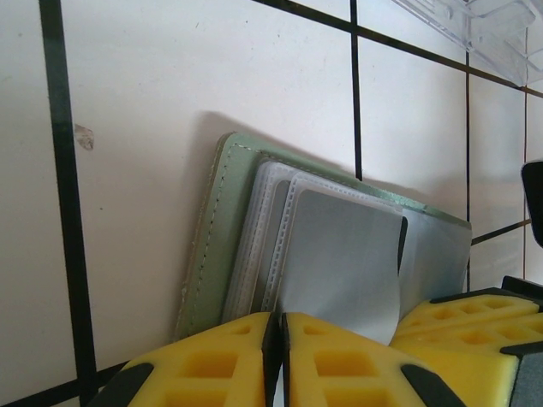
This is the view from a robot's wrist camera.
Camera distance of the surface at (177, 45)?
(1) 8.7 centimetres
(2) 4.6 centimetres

(1) 8.7 centimetres

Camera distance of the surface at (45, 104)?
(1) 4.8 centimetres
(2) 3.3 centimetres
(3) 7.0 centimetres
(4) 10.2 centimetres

(3) 7.0 centimetres

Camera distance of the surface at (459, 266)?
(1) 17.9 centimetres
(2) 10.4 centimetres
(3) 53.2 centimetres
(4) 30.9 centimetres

(1) 17.9 centimetres

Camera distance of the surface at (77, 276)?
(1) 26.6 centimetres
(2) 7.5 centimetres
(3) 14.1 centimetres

(2) 7.5 centimetres

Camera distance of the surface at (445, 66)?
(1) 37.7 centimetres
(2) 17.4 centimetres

(2) 17.4 centimetres

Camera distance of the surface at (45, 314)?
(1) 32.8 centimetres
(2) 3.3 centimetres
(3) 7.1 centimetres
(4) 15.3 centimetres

(3) 7.1 centimetres

